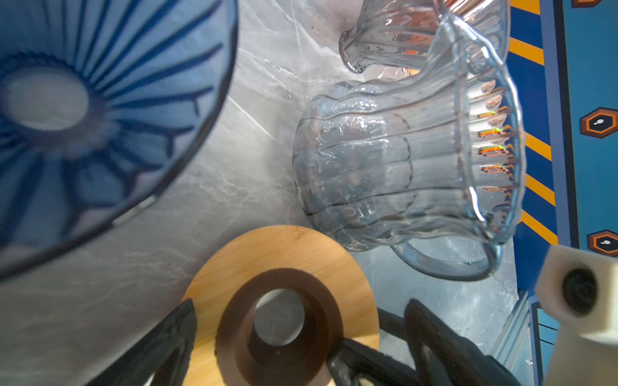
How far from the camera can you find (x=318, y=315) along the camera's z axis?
0.376 feet

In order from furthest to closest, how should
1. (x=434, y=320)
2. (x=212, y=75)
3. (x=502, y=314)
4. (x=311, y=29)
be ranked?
1. (x=502, y=314)
2. (x=311, y=29)
3. (x=212, y=75)
4. (x=434, y=320)

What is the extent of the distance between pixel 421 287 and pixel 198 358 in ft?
0.740

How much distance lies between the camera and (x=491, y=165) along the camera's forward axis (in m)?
0.116

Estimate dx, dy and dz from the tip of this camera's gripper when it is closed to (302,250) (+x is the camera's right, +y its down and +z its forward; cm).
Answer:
(0.1, -2.2, 1.5)

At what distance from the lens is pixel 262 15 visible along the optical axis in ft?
0.445

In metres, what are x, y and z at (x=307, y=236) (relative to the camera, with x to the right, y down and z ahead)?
(0.004, 0.023, 0.111)

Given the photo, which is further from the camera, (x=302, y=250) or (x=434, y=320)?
(x=302, y=250)

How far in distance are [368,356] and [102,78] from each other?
163mm

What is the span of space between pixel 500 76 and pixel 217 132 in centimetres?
14.4

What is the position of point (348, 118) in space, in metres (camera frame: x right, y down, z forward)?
(0.024, -0.033, 0.110)

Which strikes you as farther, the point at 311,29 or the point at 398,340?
the point at 398,340

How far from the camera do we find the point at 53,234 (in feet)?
0.277

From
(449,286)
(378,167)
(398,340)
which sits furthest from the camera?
(449,286)

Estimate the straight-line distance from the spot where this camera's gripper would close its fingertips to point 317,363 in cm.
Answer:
3.7

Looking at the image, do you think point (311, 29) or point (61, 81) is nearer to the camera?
point (61, 81)

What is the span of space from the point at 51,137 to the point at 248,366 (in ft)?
0.409

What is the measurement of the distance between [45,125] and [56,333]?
76 millimetres

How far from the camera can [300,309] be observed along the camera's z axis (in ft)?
0.482

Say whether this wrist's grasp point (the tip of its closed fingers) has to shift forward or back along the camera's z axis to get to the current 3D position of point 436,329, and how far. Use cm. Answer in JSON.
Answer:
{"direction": "back", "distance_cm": 1.9}

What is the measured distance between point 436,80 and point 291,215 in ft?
0.333

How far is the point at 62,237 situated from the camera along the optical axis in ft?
0.281

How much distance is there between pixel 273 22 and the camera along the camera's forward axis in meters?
0.140

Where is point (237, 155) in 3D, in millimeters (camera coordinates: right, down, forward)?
(-37, -18, 125)

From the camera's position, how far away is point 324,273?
0.358 feet

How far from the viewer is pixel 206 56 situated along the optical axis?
0.117 meters

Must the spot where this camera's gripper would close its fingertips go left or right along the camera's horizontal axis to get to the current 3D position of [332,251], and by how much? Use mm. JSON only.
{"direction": "right", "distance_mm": 18}
